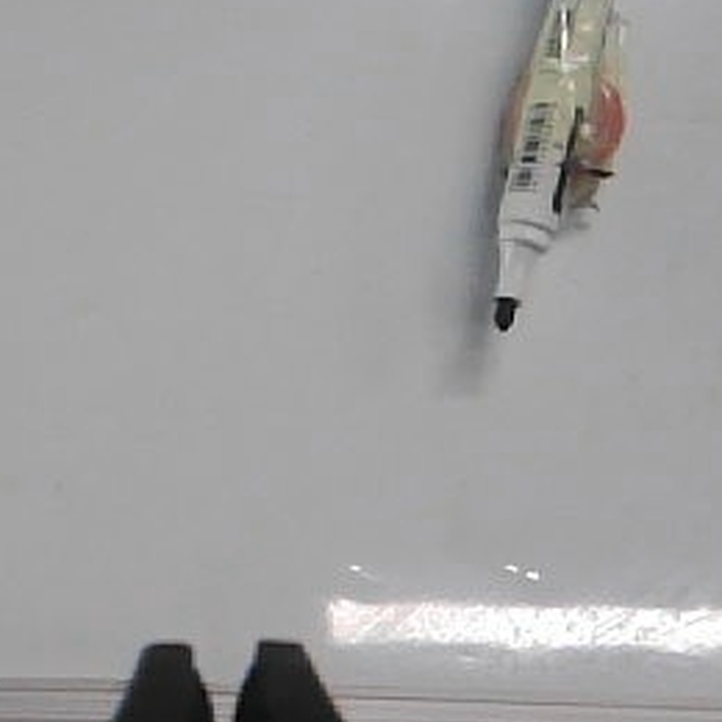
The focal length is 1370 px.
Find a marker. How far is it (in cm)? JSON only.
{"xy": [565, 129], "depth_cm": 33.6}
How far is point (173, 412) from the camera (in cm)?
34.0
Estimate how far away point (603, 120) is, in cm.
34.7
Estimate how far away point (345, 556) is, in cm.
33.0
